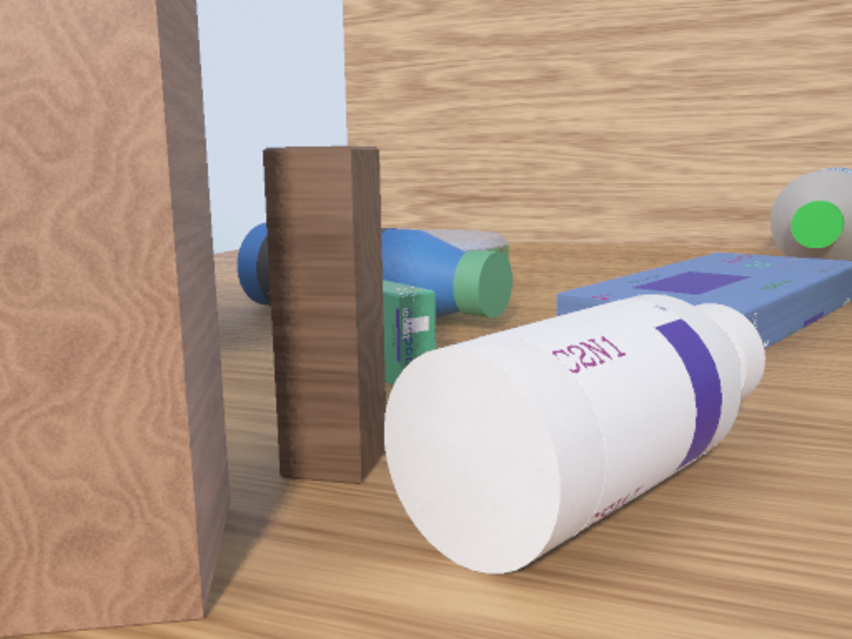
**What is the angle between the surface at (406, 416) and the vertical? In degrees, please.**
0°

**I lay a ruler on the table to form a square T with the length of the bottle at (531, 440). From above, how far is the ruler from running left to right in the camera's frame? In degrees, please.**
44°

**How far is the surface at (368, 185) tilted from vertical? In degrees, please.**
0°

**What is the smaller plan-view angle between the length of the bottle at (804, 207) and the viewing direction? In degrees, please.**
31°

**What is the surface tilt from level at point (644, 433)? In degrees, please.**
83°

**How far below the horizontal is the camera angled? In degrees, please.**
11°

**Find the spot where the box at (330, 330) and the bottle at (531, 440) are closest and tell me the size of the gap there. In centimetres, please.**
2.3 centimeters

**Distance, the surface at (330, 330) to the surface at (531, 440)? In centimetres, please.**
6.8 centimeters

